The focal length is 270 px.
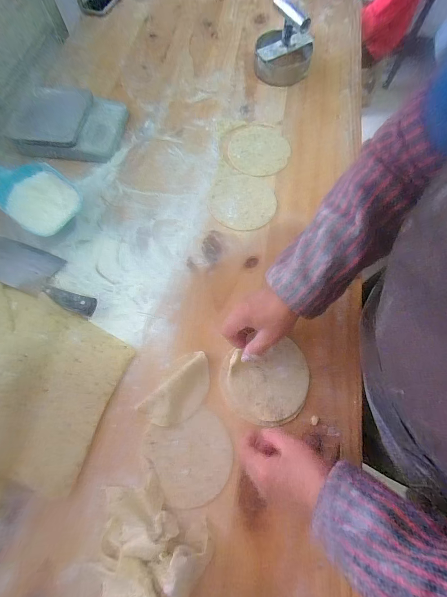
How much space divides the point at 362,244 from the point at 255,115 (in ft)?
1.551

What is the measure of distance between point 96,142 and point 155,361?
0.479 meters

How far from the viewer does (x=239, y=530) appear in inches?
14.19

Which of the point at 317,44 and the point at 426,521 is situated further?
the point at 317,44

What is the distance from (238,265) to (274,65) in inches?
20.07

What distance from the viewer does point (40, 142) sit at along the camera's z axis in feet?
1.783

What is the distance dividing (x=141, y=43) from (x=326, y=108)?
1.672 feet

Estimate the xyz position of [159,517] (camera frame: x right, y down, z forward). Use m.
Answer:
(-0.086, 0.291, 0.354)

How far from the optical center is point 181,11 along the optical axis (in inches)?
28.30

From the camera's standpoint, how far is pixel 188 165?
0.558 m

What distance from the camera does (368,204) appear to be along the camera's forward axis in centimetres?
29.5

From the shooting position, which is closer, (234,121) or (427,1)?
(234,121)

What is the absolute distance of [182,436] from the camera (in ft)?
1.296

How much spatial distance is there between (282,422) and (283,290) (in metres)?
0.203

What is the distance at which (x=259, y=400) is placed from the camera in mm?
408

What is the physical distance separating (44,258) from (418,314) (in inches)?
22.29

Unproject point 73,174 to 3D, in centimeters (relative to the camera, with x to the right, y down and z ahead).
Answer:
(-31.5, -26.1, 55.2)

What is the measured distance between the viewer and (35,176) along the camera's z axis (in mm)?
505

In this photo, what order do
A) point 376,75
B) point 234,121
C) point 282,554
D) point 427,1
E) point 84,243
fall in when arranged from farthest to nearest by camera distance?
point 376,75
point 427,1
point 234,121
point 84,243
point 282,554

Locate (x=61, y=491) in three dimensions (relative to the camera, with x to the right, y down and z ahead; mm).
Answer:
(-230, 272, 374)

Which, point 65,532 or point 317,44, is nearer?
point 65,532

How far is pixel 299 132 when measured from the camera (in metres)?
0.589

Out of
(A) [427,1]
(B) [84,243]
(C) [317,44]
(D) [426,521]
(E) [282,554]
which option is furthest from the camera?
(A) [427,1]
